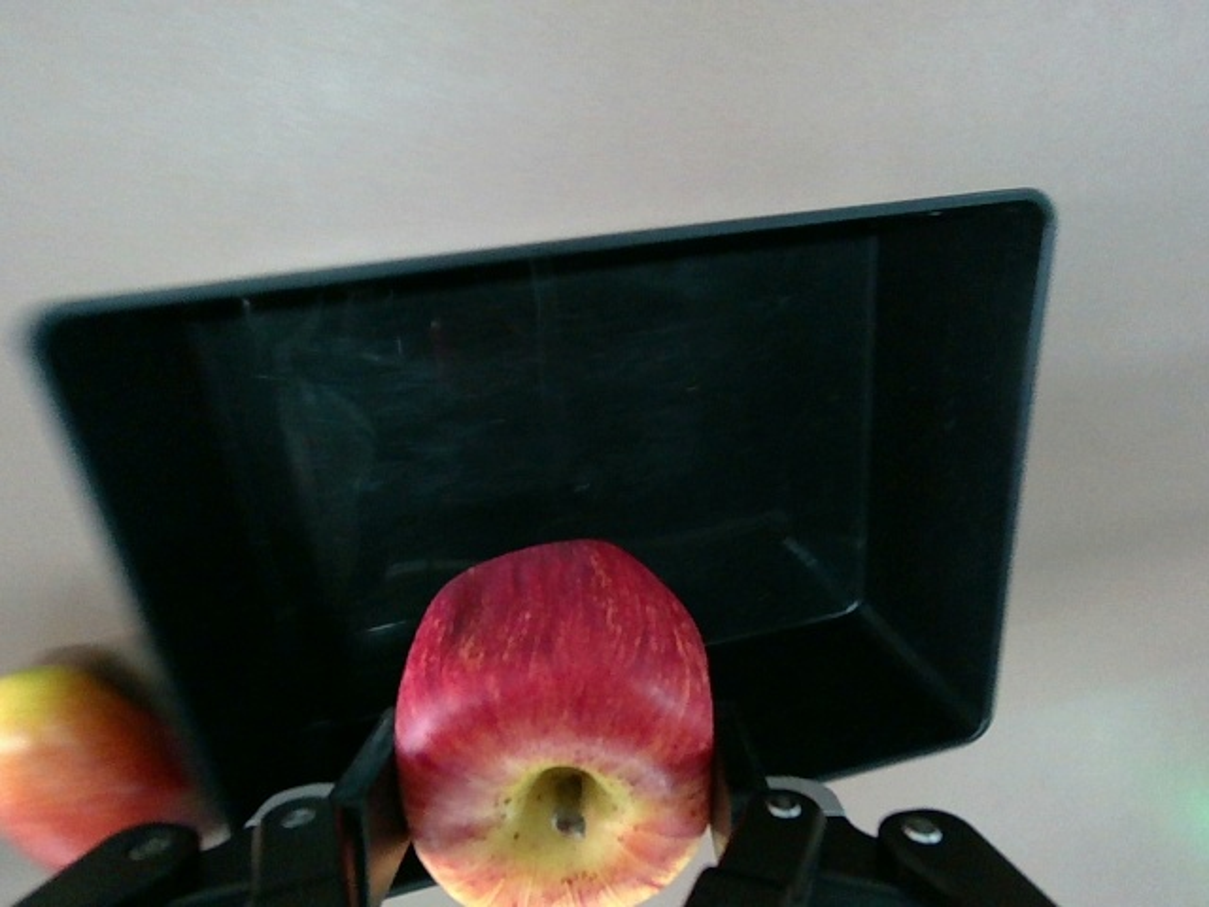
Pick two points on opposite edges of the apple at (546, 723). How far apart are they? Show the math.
Actual span ~ 5.6 cm
Endpoints: (395, 726), (710, 720)
Span in the image = sqrt((710 - 395)**2 + (726 - 720)**2) = 315 px
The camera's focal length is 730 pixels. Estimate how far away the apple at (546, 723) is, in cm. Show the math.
Depth = focal length * actual span / span in the image = 730 * 5.6 / 315 = 13.0 cm
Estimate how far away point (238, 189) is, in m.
0.280
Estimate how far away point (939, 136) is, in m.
0.334
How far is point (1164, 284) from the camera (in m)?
0.390
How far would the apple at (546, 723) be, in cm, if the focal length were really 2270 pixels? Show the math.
Depth = focal length * actual span / span in the image = 2270 * 5.6 / 315 = 40.4 cm
